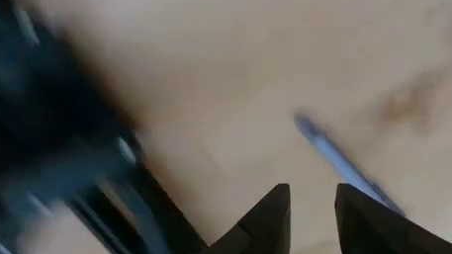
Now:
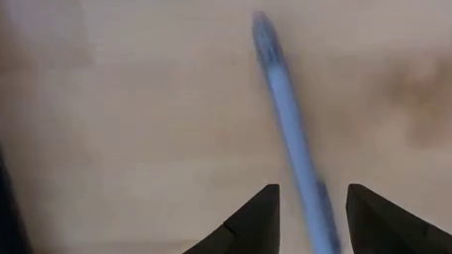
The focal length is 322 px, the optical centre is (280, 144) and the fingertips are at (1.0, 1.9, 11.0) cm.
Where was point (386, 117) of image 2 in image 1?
[392, 130]
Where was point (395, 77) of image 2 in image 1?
[387, 107]
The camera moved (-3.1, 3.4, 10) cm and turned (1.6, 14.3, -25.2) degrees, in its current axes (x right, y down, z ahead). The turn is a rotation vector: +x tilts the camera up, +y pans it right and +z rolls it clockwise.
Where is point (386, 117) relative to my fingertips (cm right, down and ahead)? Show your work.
In image 1: (392, 130)
Lens distortion: small
With the camera's turn undone = (392, 130) rotated by (-1.6, -14.3, 25.2) degrees = (304, 169)
Shift in x = 304 - 386 = -82 px
Pixels from centre = 304 - 280 = 24 px
Depth = (focal length * move right - pixels from centre * move ahead) / shift = (322 * (-3.1) - 24 * 10) / (-82) = (-998.2 - 240) / (-82) = -1238.2 / (-82) = 15.1 cm
Right of the camera = (x - centre x) * depth / focal length = (386 - 280) * 15.1 / 322 = 5.0 cm
Down from the camera = (y - centre y) * depth / focal length = (117 - 144) * 15.1 / 322 = -1.3 cm
Offset = (right, down, depth) - fingertips = (5.0, -1.3, 15.1) - (1.0, 1.9, 11.0) = (4.0, -3.2, 4.1) cm
If I closed now, would that point be between the fingertips? no
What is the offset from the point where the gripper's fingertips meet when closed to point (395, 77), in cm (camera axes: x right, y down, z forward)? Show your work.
In image 1: (387, 107)
Lens distortion: small
With the camera's turn undone = (387, 107) rotated by (-1.6, -14.3, 25.2) degrees = (309, 147)
Shift in x = 309 - 395 = -86 px
Pixels from centre = 309 - 280 = 29 px
Depth = (focal length * move right - pixels from centre * move ahead) / shift = (322 * (-3.1) - 29 * 10) / (-86) = (-998.2 - 290) / (-86) = -1288.2 / (-86) = 15.0 cm
Right of the camera = (x - centre x) * depth / focal length = (395 - 280) * 15.0 / 322 = 5.4 cm
Down from the camera = (y - centre y) * depth / focal length = (77 - 144) * 15.0 / 322 = -3.1 cm
Offset = (right, down, depth) - fingertips = (5.4, -3.1, 15.0) - (1.0, 1.9, 11.0) = (4.4, -5.0, 4.0) cm
If I closed now, would that point be between the fingertips? no
